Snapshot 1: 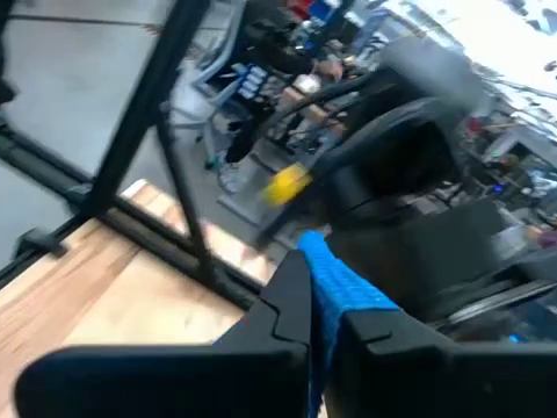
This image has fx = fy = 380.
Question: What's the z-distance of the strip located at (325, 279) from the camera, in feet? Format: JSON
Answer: {"result_ft": 0.3}

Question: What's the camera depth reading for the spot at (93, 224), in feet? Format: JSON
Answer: {"result_ft": 2.0}

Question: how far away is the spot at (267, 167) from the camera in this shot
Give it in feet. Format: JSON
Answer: {"result_ft": 10.4}

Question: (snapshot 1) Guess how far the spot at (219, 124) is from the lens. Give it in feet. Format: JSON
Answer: {"result_ft": 9.2}

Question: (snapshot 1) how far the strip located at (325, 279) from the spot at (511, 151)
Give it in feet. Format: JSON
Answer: {"result_ft": 17.4}

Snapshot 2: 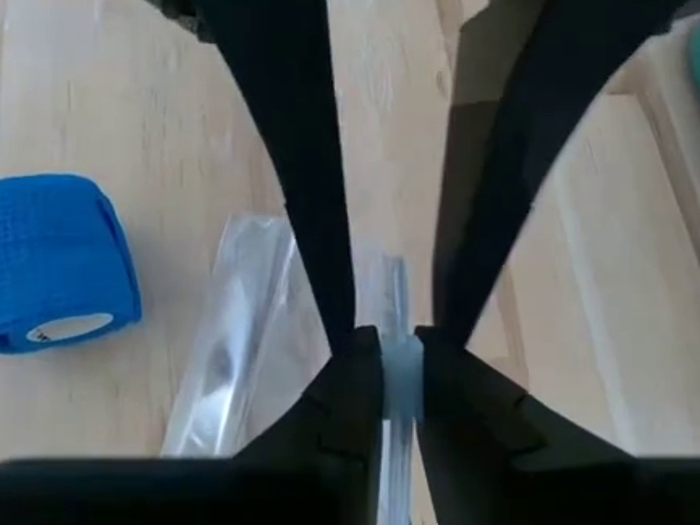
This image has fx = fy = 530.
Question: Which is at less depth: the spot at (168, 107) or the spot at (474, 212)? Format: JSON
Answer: {"result": "spot at (474, 212)"}

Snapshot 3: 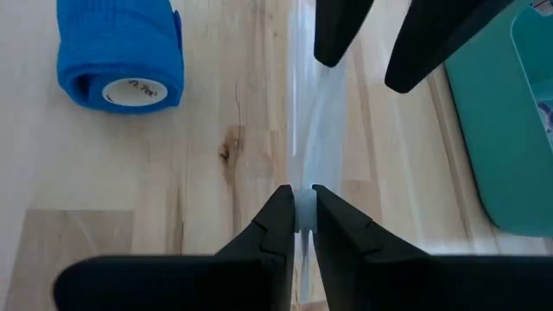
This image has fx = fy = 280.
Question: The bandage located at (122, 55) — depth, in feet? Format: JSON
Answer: {"result_ft": 0.4}

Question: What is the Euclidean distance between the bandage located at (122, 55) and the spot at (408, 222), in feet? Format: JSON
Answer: {"result_ft": 0.8}

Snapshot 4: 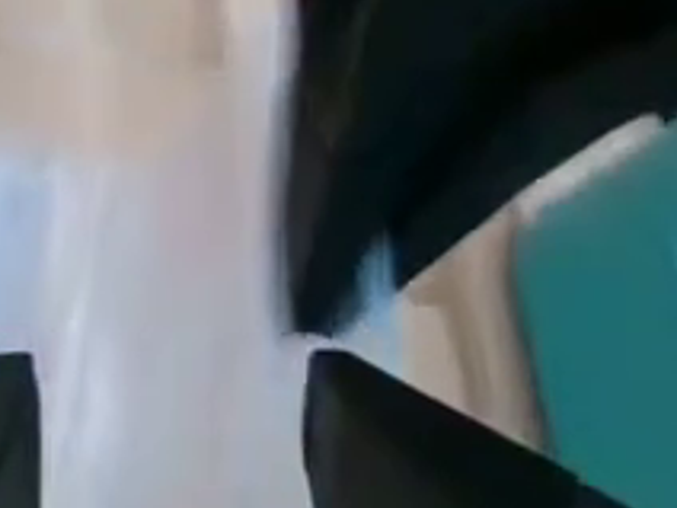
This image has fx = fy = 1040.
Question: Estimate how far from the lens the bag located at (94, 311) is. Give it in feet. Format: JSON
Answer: {"result_ft": 1.0}

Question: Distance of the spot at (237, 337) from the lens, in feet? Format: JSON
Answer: {"result_ft": 1.1}

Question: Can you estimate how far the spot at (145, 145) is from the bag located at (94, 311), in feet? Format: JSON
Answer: {"result_ft": 0.2}

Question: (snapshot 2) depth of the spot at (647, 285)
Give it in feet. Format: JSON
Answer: {"result_ft": 0.9}

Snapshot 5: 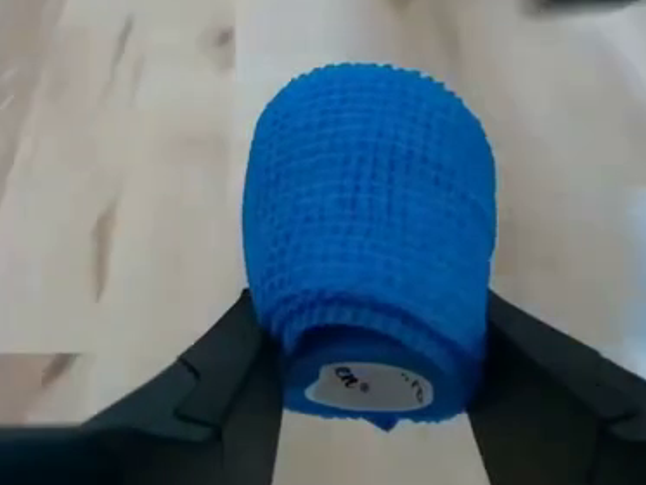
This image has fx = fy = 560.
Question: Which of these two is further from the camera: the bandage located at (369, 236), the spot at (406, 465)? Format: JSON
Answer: {"result": "spot at (406, 465)"}

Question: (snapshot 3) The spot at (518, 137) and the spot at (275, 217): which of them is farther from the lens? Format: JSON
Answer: {"result": "spot at (518, 137)"}

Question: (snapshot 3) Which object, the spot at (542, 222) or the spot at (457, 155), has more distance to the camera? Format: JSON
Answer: {"result": "spot at (457, 155)"}

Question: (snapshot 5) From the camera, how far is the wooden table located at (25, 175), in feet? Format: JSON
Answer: {"result_ft": 0.7}

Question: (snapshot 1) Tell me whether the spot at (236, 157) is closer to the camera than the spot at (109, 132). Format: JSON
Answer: {"result": false}

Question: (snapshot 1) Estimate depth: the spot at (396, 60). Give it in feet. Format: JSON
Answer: {"result_ft": 0.6}

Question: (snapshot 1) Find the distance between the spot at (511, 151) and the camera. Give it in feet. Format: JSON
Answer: {"result_ft": 14.9}

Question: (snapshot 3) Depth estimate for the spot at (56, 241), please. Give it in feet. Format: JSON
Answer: {"result_ft": 0.4}

